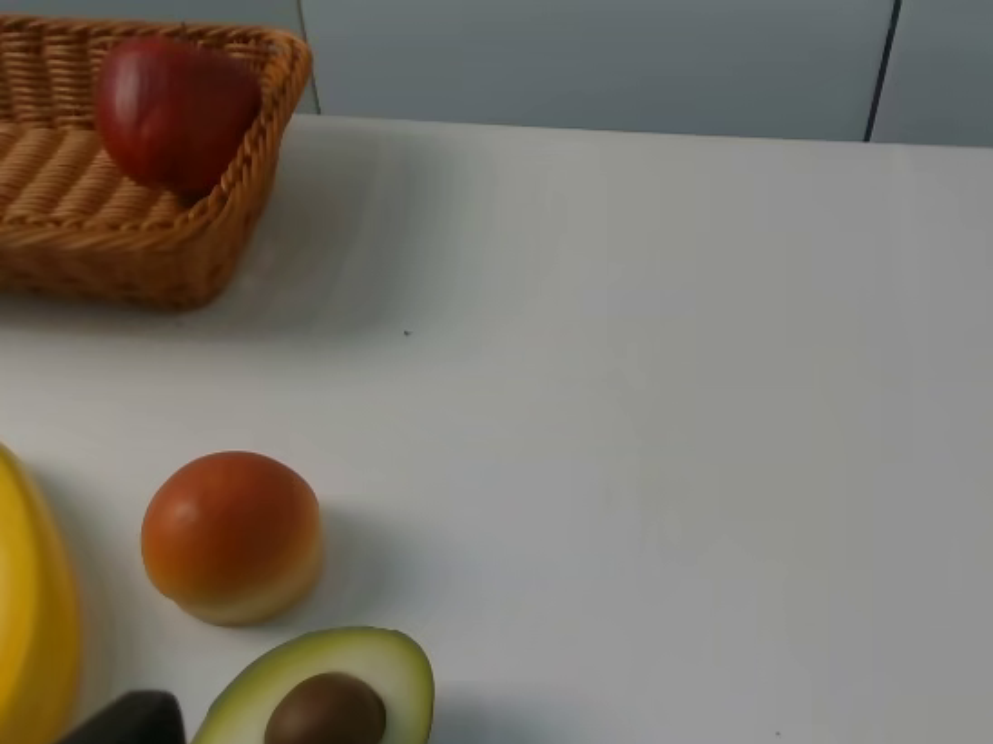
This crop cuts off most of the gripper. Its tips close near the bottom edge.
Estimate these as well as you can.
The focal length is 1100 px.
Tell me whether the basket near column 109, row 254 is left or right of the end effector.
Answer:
left
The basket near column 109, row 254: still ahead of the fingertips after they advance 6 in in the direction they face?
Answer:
yes
